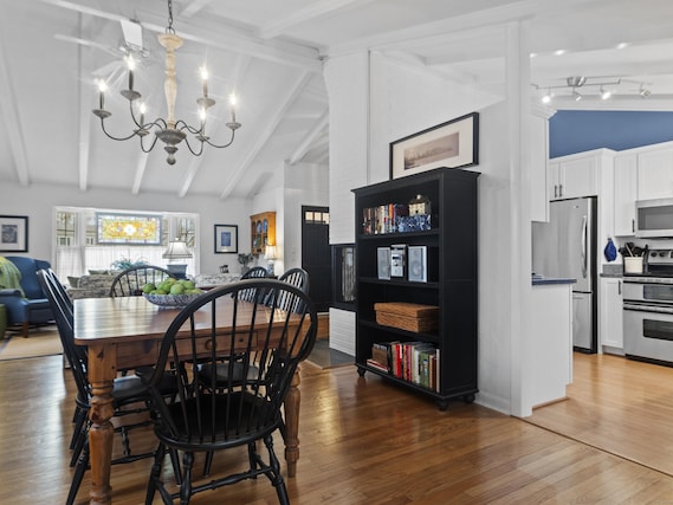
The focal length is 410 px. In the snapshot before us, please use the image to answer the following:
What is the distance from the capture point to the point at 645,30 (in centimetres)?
306

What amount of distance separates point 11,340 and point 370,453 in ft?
17.7

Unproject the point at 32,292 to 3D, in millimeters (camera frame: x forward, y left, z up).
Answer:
(6202, 4747, -628)

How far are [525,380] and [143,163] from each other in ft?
21.7

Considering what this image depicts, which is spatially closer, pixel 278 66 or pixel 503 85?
pixel 503 85

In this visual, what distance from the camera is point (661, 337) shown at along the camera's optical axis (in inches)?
166

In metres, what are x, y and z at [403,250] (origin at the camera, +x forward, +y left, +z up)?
(3.37, -0.55, 0.02)

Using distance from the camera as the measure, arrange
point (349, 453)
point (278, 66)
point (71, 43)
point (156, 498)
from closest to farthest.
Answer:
point (156, 498), point (349, 453), point (71, 43), point (278, 66)

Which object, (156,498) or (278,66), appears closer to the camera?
(156,498)

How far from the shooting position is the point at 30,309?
5.54 meters

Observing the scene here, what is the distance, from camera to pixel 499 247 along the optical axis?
116 inches

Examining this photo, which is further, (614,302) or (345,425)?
(614,302)

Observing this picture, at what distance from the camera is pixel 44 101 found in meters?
5.29

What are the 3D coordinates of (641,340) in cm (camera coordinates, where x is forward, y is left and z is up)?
(436, -315, -91)

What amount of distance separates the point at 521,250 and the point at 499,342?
2.20 ft

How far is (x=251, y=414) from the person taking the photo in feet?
5.05

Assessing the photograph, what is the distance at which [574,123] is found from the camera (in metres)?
5.45

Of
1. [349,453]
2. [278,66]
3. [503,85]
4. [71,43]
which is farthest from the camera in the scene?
[278,66]

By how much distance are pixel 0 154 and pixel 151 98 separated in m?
2.88

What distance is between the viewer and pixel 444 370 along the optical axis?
290 centimetres

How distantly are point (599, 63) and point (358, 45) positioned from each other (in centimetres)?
229

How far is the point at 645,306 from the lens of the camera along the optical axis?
171 inches

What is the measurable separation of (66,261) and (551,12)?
26.9 ft
